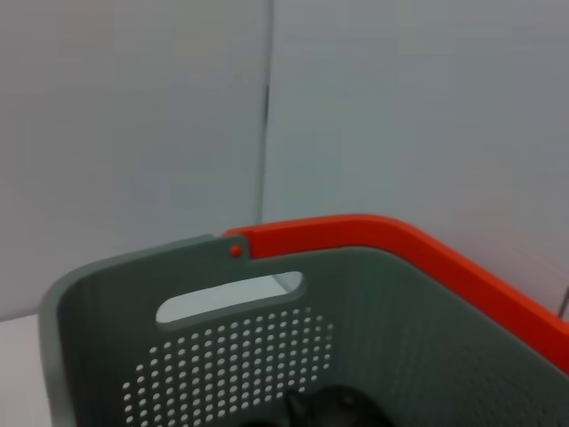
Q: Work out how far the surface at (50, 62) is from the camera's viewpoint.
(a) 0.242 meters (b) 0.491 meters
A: b
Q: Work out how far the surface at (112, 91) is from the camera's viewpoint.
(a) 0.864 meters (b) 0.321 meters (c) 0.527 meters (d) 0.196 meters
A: c
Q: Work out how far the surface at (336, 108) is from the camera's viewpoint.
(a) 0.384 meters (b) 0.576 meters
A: b
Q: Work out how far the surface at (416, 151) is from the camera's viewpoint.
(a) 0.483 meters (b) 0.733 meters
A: a
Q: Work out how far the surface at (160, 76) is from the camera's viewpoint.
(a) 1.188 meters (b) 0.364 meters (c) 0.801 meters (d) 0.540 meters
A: d
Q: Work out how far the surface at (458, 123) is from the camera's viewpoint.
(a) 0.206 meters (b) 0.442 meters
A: b
